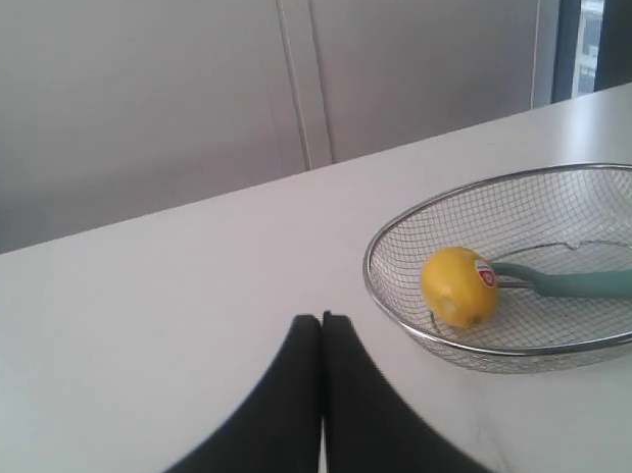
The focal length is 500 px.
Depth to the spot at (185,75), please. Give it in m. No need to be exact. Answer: Approximately 0.83 m.
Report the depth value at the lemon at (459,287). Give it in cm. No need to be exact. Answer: The lemon at (459,287) sits about 38 cm away.
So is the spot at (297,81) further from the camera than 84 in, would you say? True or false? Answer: false
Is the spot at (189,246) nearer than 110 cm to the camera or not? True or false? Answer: true
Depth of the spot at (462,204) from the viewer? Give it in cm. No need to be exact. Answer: Looks like 48 cm.
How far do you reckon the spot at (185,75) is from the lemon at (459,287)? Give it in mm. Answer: It's about 633 mm.
